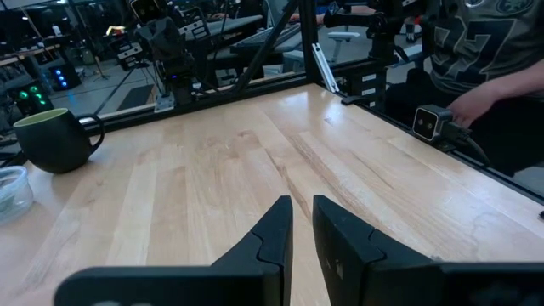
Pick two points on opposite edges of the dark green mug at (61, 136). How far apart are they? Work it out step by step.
True size: about 11.2 cm
Edges: (53, 110), (72, 169)
Size in pixels = sqrt((72 - 53)^2 + (169 - 110)^2) = 62 px
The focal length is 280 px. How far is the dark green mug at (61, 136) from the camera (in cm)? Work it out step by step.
Depth = focal length * true size / size in pixels = 280 * 11.2 / 62 = 50.6 cm
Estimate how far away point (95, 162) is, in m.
0.541
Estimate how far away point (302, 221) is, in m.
0.323
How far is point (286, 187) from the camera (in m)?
0.383
